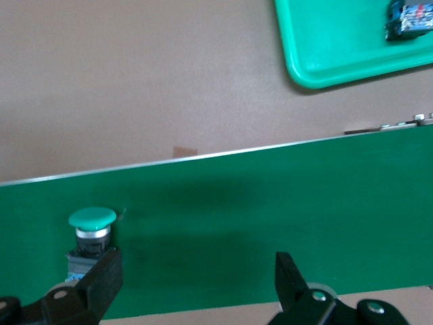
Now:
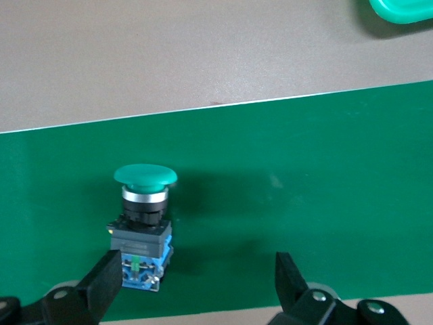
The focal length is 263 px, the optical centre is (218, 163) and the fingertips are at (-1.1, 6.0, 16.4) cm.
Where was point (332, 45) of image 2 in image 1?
[268, 100]
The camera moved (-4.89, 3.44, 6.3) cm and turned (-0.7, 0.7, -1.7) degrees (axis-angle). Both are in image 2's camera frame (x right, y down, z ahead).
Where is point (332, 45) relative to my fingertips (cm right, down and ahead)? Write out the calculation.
Same point in image 1: (268, 100)
Lens distortion: small
Corrected for the turn = (268, 100) rotated by (0.7, -0.7, 1.7) degrees = (267, 98)
Parallax in x = 267 - 332 = -65 px
Pixels from centre = 267 - 218 = 49 px
Depth = (focal length * move right - pixels from centre * move ahead) / parallax = (263 * (-4.89) - 49 * 6.3) / (-65) = (-1286.07 - 308.7) / (-65) = -1594.77 / (-65) = 24.5 cm
Right of the camera ≈ 10.8 cm
Down from the camera ≈ -11.2 cm
From the fingertips = (right, down, depth) - fingertips = (10.8, -11.2, 24.5) - (-1.1, 6.0, 16.4) = (11.9, -17.2, 8.1) cm
Between the fingers? no
